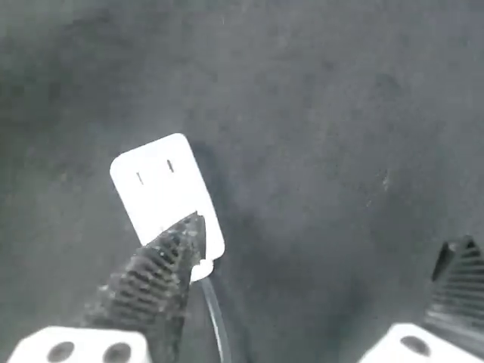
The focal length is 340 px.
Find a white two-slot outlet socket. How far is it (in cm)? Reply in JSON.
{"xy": [162, 185], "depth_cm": 14.8}
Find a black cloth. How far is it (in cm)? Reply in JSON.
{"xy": [339, 113], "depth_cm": 15.9}
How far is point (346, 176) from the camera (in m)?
0.162
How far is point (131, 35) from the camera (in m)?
0.141
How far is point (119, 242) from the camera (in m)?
0.148
